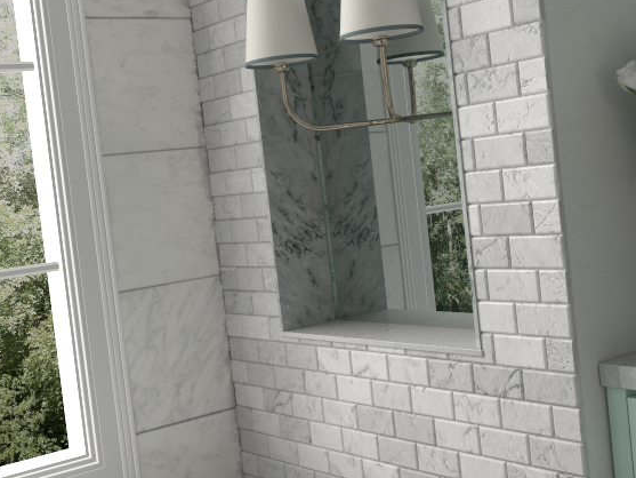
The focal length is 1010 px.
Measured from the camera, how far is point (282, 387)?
107 inches

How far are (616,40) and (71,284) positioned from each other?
4.74 ft

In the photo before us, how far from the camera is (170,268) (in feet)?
9.13

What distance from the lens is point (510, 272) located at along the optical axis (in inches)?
80.3

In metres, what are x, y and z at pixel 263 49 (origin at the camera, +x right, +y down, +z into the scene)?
(-0.13, -0.45, 2.40)

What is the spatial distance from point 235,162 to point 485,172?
2.95 ft

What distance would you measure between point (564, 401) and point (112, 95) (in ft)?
4.68

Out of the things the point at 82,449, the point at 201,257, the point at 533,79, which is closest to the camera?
the point at 533,79

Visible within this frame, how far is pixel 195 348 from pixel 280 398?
0.29 m

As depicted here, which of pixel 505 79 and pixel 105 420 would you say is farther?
pixel 105 420

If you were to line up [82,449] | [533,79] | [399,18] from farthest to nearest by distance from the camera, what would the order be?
[82,449] > [399,18] > [533,79]

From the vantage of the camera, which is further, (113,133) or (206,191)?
(206,191)

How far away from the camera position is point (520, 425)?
2072mm

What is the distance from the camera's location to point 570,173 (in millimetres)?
1950

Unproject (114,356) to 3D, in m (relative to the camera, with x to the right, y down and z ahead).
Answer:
(-0.54, 0.31, 2.67)

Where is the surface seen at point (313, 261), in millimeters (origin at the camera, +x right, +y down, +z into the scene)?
(-13, 60, 2737)

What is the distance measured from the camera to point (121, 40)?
2704mm

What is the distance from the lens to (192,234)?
2830 mm

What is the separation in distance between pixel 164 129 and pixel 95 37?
313mm

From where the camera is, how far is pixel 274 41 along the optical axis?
94.2 inches

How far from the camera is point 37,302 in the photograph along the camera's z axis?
7.85 m

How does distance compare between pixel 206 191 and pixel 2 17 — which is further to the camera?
pixel 2 17

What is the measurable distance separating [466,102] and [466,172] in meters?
0.14
